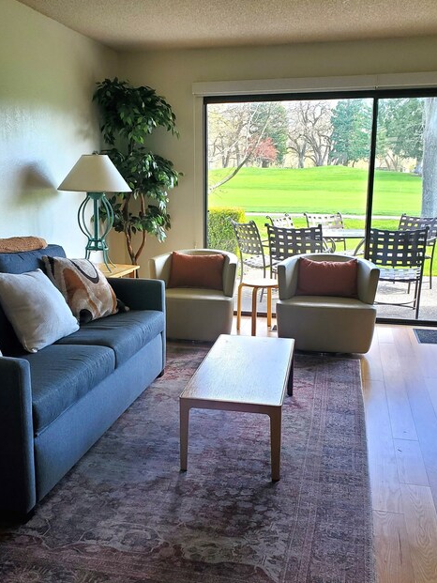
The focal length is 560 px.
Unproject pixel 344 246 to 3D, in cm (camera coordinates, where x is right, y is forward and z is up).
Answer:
(120, 538, 43)

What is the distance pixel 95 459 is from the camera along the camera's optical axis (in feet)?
8.77

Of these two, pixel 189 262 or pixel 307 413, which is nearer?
pixel 307 413

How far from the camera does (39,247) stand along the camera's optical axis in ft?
11.6

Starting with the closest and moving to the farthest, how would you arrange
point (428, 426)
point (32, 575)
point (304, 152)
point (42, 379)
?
point (32, 575) → point (42, 379) → point (428, 426) → point (304, 152)

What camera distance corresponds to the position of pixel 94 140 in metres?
4.97

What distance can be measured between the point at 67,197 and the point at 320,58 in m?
2.50

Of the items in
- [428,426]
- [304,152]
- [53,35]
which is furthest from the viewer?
[304,152]

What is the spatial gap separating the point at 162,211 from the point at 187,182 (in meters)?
0.45

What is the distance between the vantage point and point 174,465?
8.59 ft

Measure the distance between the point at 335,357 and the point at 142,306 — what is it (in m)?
1.53

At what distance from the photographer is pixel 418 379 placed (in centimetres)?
376

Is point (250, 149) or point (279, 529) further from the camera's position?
point (250, 149)

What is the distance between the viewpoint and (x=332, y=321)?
4.18 meters

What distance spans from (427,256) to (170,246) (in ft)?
8.01

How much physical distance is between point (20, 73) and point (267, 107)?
7.75 feet

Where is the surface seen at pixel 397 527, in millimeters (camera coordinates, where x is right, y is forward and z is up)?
(694, 2184, -916)

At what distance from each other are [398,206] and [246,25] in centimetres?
211

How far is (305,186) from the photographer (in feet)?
17.5

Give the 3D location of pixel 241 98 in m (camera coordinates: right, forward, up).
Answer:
(0.21, 5.22, 1.79)

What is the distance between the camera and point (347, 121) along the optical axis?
5123 mm

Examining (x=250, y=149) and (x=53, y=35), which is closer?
(x=53, y=35)

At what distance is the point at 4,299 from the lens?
9.31ft
